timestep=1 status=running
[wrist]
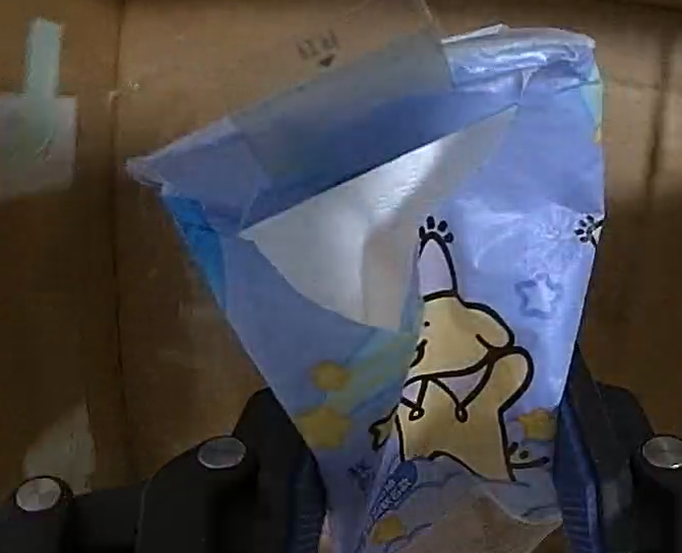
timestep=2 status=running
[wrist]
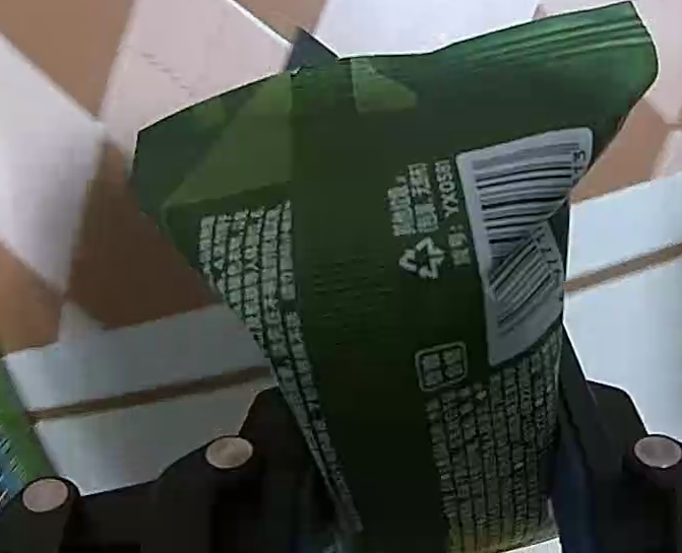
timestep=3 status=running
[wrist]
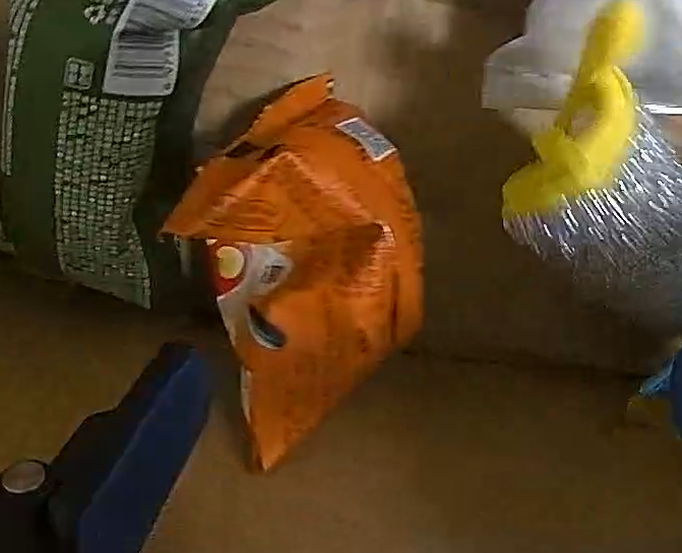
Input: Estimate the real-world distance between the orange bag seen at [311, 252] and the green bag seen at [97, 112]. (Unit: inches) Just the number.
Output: 2.4
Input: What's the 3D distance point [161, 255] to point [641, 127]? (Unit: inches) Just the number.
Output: 5.1
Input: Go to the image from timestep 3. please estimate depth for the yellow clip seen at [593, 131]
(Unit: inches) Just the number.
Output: 4.7
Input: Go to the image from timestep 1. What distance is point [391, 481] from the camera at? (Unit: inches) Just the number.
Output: 3.8
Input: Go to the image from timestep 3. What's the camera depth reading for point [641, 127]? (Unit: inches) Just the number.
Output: 5.1
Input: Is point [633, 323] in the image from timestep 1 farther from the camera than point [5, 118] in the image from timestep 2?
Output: yes
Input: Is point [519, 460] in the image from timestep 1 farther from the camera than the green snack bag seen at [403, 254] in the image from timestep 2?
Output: yes
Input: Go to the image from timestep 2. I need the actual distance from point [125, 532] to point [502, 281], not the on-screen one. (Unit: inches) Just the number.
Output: 2.3
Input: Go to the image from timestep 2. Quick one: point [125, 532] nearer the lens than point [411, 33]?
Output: yes
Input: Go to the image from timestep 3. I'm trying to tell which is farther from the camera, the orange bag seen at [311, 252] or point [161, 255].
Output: point [161, 255]
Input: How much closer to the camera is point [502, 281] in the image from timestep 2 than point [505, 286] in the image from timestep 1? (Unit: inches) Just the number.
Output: 0.9
